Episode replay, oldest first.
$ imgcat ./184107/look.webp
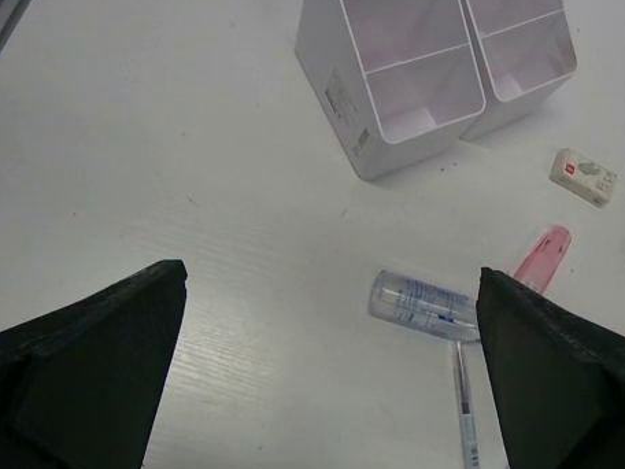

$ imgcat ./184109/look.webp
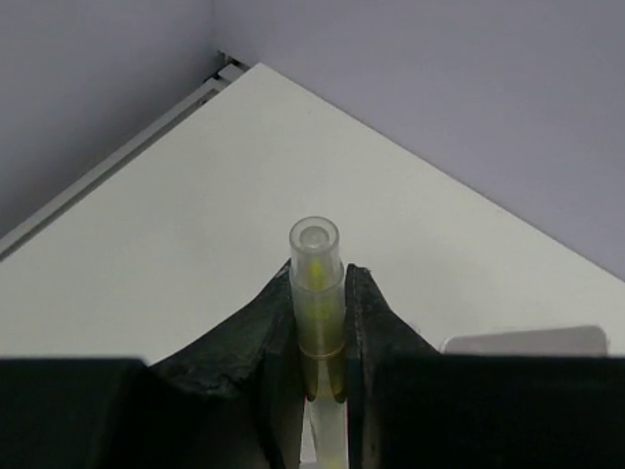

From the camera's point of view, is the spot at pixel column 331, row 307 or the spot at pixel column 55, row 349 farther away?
the spot at pixel column 55, row 349

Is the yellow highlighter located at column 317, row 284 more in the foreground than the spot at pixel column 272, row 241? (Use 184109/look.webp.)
yes

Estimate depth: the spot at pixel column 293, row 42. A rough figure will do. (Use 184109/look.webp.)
50 centimeters

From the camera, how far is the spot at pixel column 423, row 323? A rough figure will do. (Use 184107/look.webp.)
40 centimeters

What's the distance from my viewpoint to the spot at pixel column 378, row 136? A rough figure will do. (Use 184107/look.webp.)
37 centimeters

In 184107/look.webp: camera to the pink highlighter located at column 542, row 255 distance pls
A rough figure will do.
44 centimeters

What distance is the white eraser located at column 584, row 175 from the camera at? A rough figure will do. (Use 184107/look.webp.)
46 centimeters

